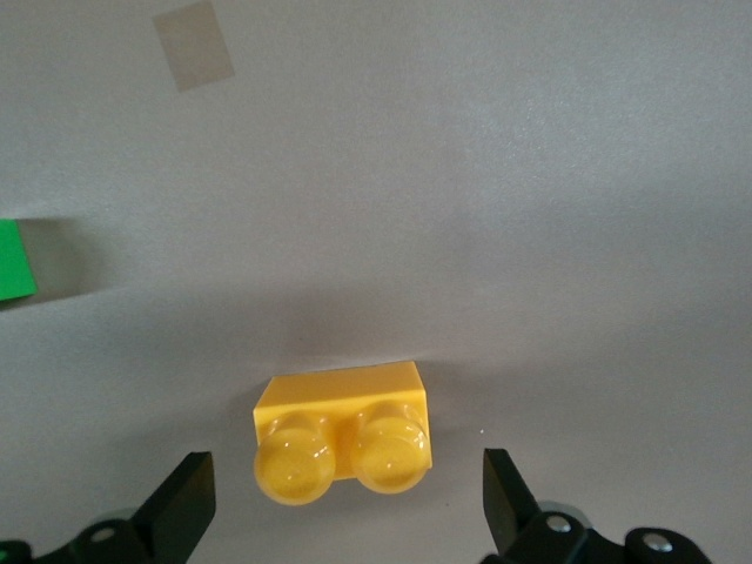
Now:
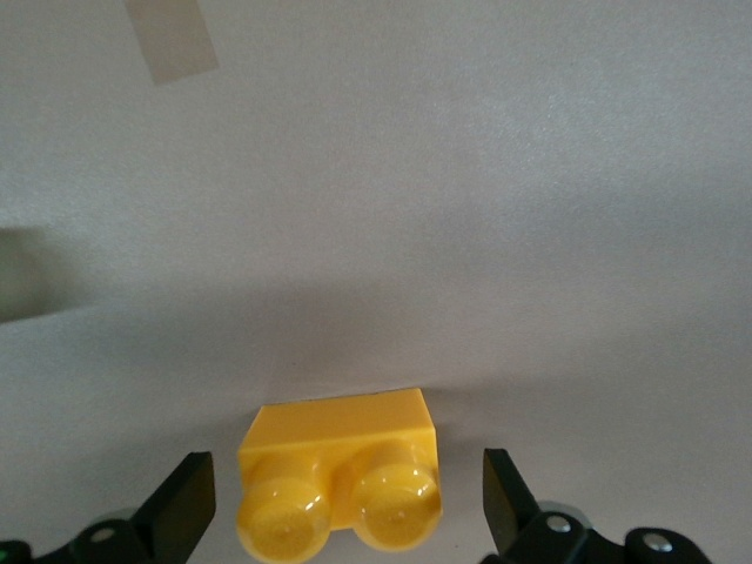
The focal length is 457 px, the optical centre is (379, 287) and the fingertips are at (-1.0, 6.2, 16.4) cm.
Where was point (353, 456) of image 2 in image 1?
[354, 414]
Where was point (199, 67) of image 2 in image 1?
[217, 75]
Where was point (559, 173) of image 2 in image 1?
[538, 168]
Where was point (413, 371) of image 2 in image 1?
[407, 346]
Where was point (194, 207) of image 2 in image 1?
[213, 199]
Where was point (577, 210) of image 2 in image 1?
[554, 201]
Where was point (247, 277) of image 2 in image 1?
[259, 262]
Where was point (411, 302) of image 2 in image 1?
[406, 284]
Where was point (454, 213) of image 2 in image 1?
[443, 204]
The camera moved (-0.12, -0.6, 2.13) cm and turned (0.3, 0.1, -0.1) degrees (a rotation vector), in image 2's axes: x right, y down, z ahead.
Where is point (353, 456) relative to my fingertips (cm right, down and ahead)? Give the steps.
In image 1: (354, 414)
Lens distortion: small
Without the rotation = (354, 414) rotated by (-0.3, -0.1, 0.1) degrees = (353, 417)
Parallax in y = 417 - 456 = -39 px
Pixels from centre = 417 - 287 = 130 px
Depth = (focal length · move down - pixels from centre · move ahead) / parallax = (457 · (-0.6) - 130 · 2.13) / (-39) = (-274.2 - 276.9) / (-39) = -551.1 / (-39) = 14.1 cm
Right of the camera = (x - centre x) · depth / focal length = (353 - 379) · 14.1 / 457 = -0.8 cm
Down from the camera = (y - centre y) · depth / focal length = (456 - 287) · 14.1 / 457 = 5.2 cm
From the fingertips = (right, down, depth) - fingertips = (-0.8, 5.2, 14.1) - (-1.0, 6.2, 16.4) = (0.2, -1.0, -2.3) cm
Would the fingertips close on that exact spot? maybe
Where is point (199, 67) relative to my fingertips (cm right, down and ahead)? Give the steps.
In image 1: (217, 75)
Lens distortion: small
Without the rotation = (217, 75) rotated by (-0.3, -0.1, 0.1) degrees = (217, 77)
Parallax in x = 217 - 199 = 18 px
Pixels from centre = 217 - 379 = -162 px
Depth = (focal length · move right - pixels from centre · move ahead) / parallax = (457 · (-0.12) - (-162) · 2.13) / 18 = (-54.84 - (-345.06)) / 18 = 290.22 / 18 = 16.1 cm
Right of the camera = (x - centre x) · depth / focal length = (199 - 379) · 16.1 / 457 = -6.3 cm
Down from the camera = (y - centre y) · depth / focal length = (67 - 287) · 16.1 / 457 = -7.8 cm
From the fingertips = (right, down, depth) - fingertips = (-6.3, -7.8, 16.1) - (-1.0, 6.2, 16.4) = (-5.3, -14.0, -0.3) cm
Would the fingertips close on that exact spot? no
